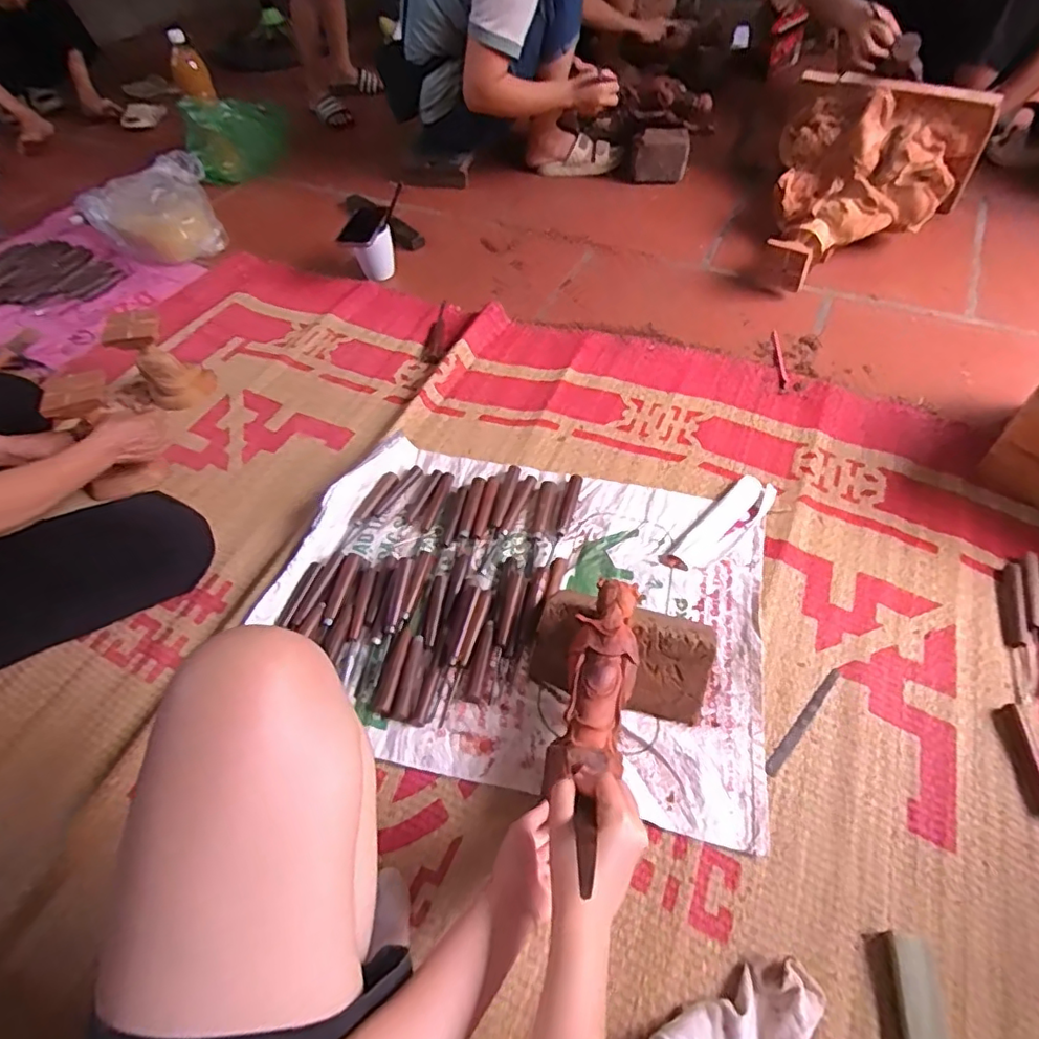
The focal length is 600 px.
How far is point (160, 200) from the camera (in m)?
1.269
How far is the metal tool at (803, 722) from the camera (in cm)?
72.0
